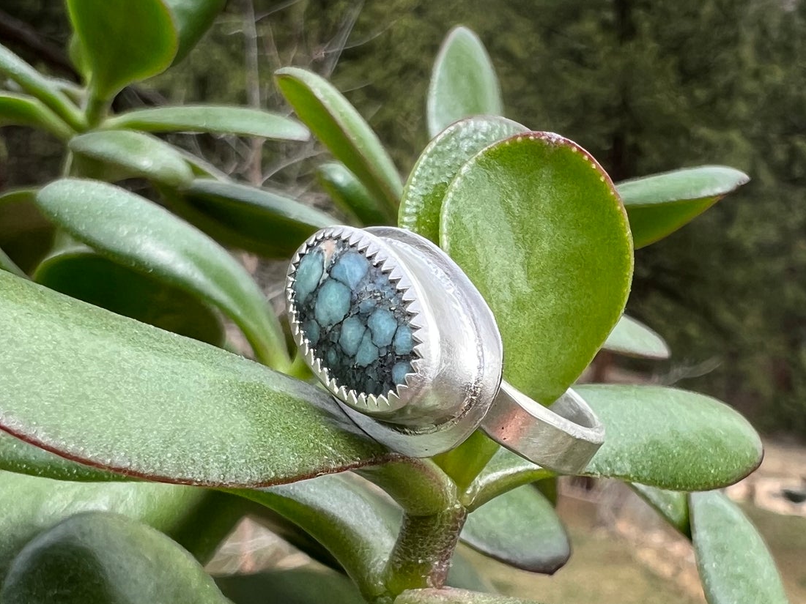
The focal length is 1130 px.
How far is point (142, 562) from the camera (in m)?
0.100
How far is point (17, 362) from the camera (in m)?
0.067
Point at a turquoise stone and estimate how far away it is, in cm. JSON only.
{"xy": [352, 318], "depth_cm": 7.7}
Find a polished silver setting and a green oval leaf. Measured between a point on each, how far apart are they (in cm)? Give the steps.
Polished silver setting: pixel (447, 363), depth ≈ 7.5 cm
Green oval leaf: pixel (541, 253), depth ≈ 8.8 cm
Difference across the image ≈ 1.2 cm
Depth difference = 8.8 − 7.5 = 1.3 cm
Total distance = √(difference across the image² + depth difference²) = √(1.2² + 1.3²) = 1.8 cm
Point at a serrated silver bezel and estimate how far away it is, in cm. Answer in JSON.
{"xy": [404, 296], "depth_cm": 7.5}
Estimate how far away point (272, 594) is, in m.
0.139
